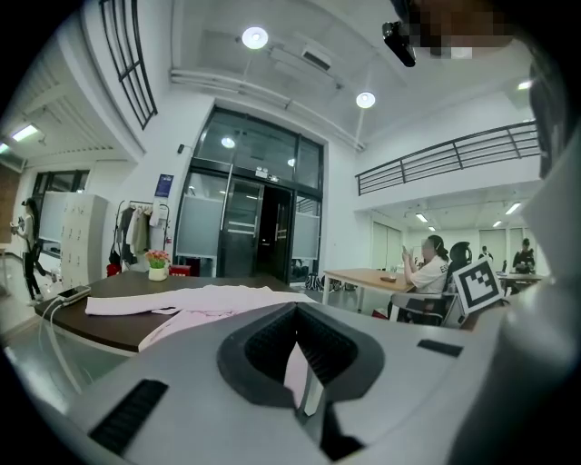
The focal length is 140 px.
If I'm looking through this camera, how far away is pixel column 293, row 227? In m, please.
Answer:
3.470 m
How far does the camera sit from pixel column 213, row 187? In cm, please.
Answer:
267.6 cm
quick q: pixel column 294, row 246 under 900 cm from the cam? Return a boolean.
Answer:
True
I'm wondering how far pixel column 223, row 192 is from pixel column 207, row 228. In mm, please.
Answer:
870 mm
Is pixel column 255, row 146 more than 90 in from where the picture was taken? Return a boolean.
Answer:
True
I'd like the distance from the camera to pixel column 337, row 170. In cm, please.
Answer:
394.6 cm
